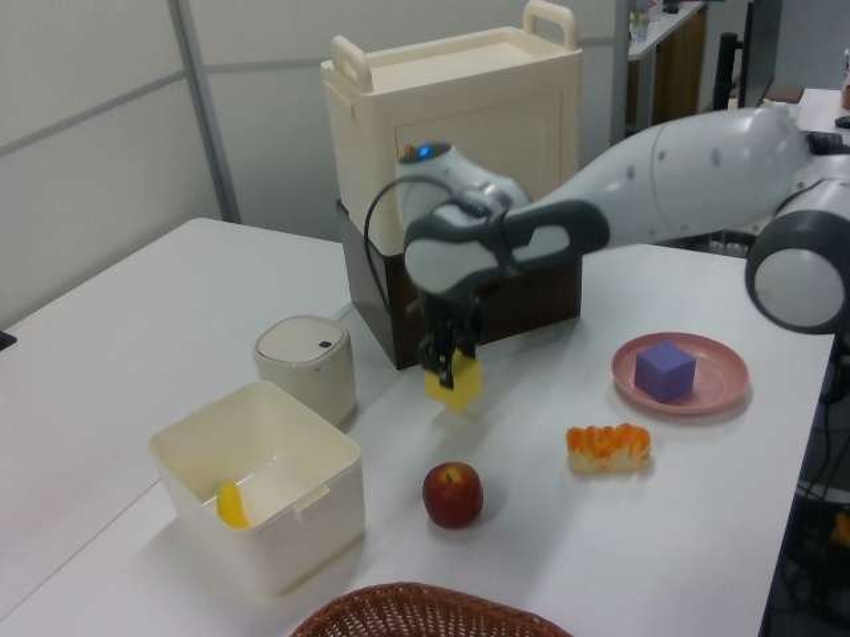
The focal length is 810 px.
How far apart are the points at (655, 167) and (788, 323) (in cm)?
18.2
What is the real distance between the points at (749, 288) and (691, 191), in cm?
10.2
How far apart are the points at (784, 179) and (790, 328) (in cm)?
12.7
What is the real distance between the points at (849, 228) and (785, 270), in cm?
5.5
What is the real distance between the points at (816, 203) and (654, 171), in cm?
14.1
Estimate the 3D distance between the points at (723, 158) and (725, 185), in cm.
2.3
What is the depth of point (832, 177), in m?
0.685
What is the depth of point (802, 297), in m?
0.629
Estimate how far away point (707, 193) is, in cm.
70.7
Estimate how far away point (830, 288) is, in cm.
61.7
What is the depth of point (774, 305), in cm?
65.1
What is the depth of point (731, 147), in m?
0.687
